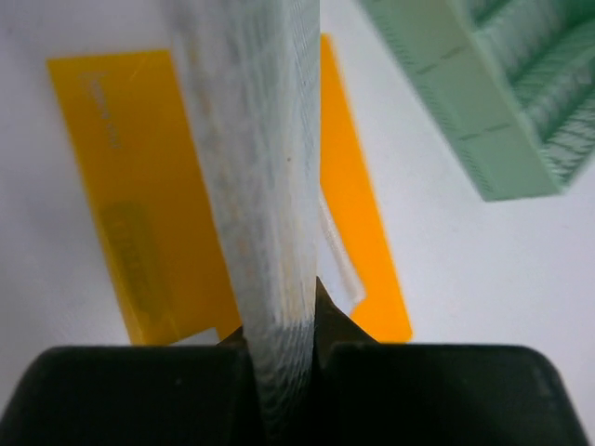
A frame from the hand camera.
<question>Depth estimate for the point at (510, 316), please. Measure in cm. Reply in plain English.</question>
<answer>Depth: 41.5 centimetres.</answer>
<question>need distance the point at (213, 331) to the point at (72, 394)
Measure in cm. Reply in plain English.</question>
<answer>27.7 centimetres</answer>
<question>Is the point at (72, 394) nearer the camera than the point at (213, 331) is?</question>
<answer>Yep.</answer>
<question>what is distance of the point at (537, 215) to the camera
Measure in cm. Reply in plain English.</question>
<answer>I'd estimate 43.4 centimetres.</answer>
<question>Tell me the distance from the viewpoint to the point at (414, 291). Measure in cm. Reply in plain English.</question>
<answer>I'd estimate 36.9 centimetres.</answer>
